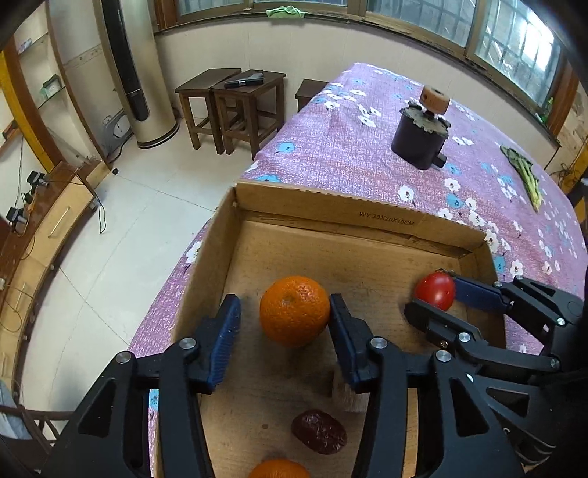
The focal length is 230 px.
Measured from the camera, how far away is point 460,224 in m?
0.13

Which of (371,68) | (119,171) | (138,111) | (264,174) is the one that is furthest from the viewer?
(119,171)

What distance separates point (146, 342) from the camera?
122mm

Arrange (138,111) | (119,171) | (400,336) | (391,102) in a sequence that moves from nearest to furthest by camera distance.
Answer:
(400,336) → (391,102) → (138,111) → (119,171)

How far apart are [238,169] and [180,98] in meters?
0.58

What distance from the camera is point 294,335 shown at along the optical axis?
0.10m

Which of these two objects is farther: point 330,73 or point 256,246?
point 330,73

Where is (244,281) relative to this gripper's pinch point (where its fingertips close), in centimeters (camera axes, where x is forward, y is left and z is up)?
(0.8, 2.4, 1.0)

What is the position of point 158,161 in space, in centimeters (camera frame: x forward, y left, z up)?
(134.7, 87.3, 55.4)

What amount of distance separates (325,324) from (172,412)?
0.267 ft

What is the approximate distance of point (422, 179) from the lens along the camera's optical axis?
0.655 ft

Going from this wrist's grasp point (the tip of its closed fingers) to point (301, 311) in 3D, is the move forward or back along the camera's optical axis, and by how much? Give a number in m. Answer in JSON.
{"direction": "back", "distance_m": 0.029}

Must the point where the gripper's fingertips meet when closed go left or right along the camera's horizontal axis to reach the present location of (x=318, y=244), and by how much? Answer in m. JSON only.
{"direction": "right", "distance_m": 0.024}

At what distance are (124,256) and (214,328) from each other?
1.22 m

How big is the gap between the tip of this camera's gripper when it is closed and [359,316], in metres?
0.05

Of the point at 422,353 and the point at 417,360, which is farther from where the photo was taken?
the point at 422,353

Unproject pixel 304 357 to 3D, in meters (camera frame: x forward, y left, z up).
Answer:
(0.118, -0.013, -0.067)

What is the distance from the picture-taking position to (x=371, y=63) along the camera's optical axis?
0.83m

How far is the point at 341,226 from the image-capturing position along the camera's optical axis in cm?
15.2

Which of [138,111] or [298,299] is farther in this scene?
[138,111]

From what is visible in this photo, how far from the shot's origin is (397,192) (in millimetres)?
187

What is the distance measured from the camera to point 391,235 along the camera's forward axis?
0.15 meters

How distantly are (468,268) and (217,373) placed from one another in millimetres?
201

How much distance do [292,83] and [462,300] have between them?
1.39 metres

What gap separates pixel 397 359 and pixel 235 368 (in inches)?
3.45

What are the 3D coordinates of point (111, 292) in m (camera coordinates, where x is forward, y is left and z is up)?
(0.891, 0.876, -0.264)

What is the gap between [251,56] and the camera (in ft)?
3.35
